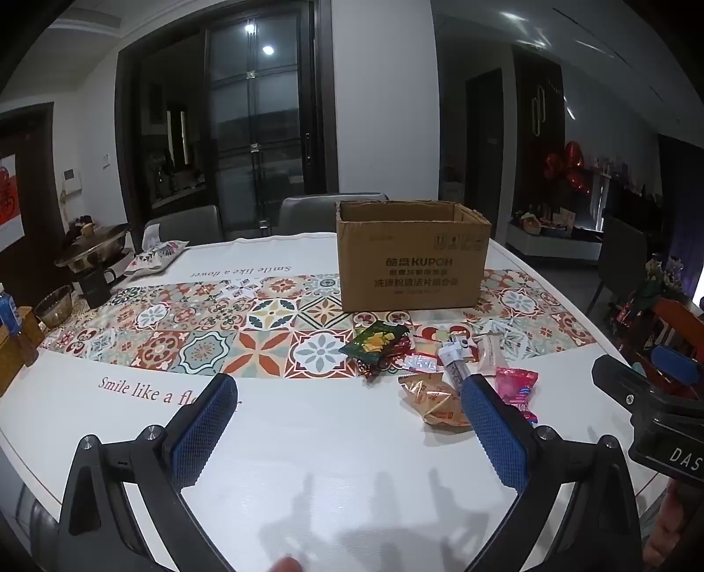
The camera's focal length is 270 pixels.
[request] I want to know how far the worktop at (x=308, y=440) is from the point at (x=430, y=335).
[reply] ~228 millimeters.
[request] Is the separation between the point at (x=430, y=335) and the camera under 800 millimeters? Return a boolean.
[reply] True
[request] Give the 3D distance separating the point at (x=200, y=369) and the point at (x=187, y=135).
[reply] ~4074 millimeters.
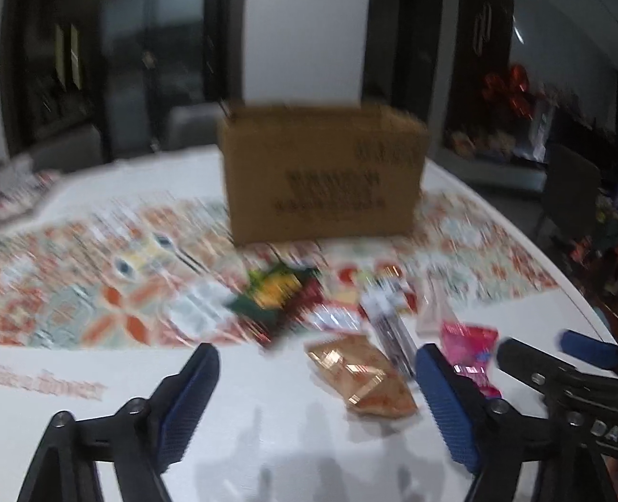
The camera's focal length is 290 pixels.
[request] I want to know how far the red packet at (x=471, y=350) is from the cardboard box at (x=323, y=173).
[reply] ~226 millimeters.
[request] Is the separation between the red packet at (x=471, y=350) and the camera under 400 millimeters? Return a boolean.
[reply] True
[request] Give the 3D distance separating the grey bar packet at (x=389, y=326) and the orange packet at (x=361, y=374).
[reply] ~73 millimeters.
